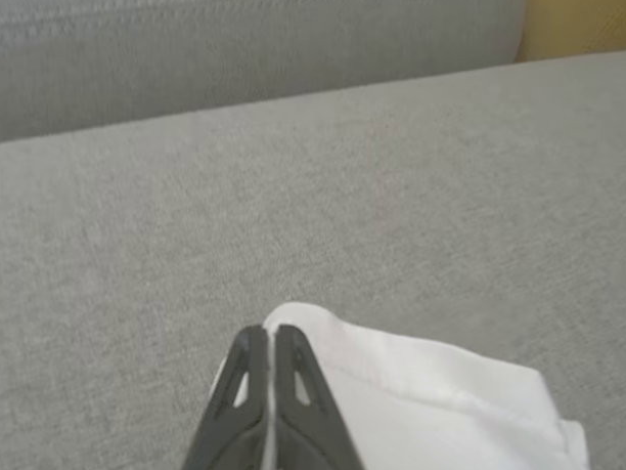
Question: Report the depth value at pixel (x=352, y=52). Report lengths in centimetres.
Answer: Pixel (x=352, y=52) sits about 38.2 centimeters away.

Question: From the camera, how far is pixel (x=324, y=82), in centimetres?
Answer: 38.0 centimeters.

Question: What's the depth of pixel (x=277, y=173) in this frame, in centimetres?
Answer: 19.7 centimeters, roughly.

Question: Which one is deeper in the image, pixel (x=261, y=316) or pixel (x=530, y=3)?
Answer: Pixel (x=530, y=3), by depth.

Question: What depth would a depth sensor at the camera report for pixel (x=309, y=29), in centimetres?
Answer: 35.8 centimeters from the camera.

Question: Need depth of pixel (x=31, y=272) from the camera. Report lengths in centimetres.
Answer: Looks like 14.8 centimeters.

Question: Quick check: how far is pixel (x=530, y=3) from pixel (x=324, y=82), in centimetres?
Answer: About 26.4 centimeters.

